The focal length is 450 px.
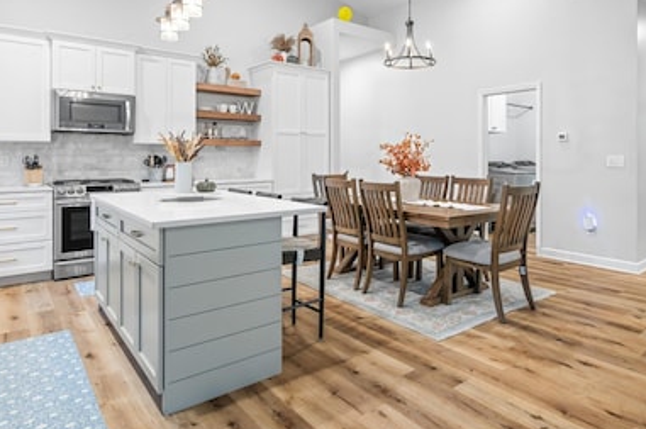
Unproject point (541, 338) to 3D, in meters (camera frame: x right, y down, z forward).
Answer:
(1.45, 0.80, 2.97)

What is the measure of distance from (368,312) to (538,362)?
1259 mm

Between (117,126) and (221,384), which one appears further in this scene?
(117,126)

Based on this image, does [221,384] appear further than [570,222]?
No

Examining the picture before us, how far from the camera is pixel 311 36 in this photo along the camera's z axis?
20.7 feet

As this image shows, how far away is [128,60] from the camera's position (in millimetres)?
4890

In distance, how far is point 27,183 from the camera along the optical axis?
15.6 ft

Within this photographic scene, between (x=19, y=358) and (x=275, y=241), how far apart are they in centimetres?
172

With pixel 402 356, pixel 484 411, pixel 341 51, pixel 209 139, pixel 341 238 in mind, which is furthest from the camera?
pixel 341 51

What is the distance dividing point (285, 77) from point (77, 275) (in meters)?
3.22

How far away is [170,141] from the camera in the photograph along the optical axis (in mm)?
2896

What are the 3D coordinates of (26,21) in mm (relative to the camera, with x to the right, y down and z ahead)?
(-3017, -2010, 4772)

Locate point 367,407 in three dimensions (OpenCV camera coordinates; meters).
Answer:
(0.23, 0.90, 2.28)

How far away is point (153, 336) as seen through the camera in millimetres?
2319

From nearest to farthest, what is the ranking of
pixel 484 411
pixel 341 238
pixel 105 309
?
pixel 484 411 → pixel 105 309 → pixel 341 238

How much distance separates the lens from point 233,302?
2.37 metres

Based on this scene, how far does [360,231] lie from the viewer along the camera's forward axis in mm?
3938

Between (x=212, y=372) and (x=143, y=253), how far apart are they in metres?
0.67

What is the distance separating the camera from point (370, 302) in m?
3.73

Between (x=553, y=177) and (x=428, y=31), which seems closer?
(x=553, y=177)

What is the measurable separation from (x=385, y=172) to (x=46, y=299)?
4.79 metres

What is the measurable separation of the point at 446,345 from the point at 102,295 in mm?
2381

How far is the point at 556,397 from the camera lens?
2.28 m
